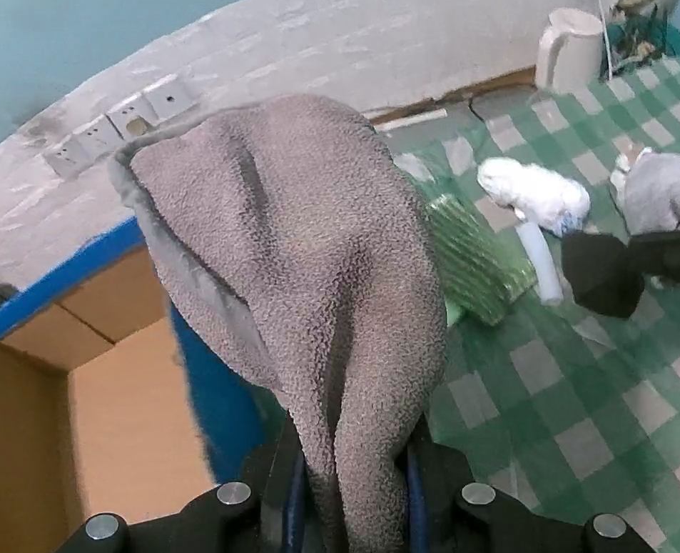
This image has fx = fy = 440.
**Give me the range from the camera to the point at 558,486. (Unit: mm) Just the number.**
228

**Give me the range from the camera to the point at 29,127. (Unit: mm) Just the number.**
675

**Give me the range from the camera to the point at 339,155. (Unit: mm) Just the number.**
130

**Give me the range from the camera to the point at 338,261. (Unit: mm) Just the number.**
111

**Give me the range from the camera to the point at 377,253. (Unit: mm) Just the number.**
114

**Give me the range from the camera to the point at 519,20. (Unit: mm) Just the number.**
823

